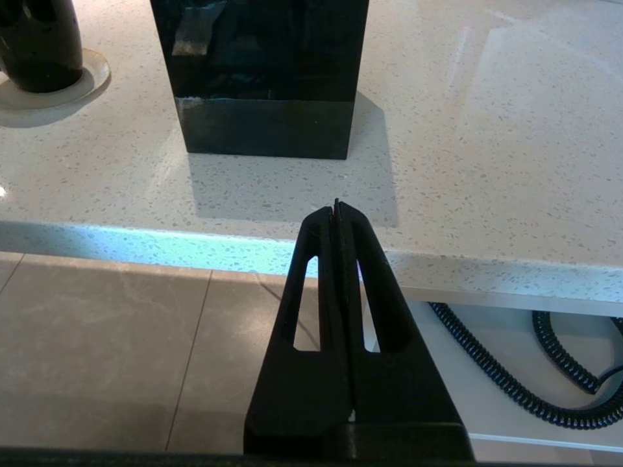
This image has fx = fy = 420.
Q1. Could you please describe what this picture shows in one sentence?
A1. A black gripper points toward a speckled white countertop holding a glossy black box-like object and a dark cup on a round coaster or saucer, with tiled floor and a coiled black cable below.

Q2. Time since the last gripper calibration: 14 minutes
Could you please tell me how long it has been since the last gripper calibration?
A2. 14 minutes

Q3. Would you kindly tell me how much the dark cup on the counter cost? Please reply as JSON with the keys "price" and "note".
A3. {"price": null, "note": "The price can't be told from the photo."}

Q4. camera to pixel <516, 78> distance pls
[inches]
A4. It's roughly 15.7 inches from the lens.

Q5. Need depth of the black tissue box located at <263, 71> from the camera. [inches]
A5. Its depth is about 10.8 inches.

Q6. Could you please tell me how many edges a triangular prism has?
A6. A triangular prism has nine edges.

